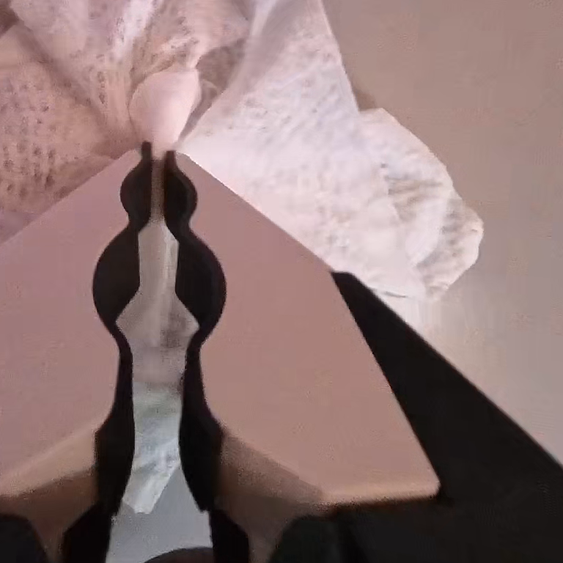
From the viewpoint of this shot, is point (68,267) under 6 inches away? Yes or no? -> yes
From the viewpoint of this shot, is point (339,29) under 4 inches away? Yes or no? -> no
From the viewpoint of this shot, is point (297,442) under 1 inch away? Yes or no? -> no
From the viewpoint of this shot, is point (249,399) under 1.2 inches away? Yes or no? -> no
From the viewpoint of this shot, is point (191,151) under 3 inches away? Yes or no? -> no
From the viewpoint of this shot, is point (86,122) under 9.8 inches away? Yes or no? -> yes
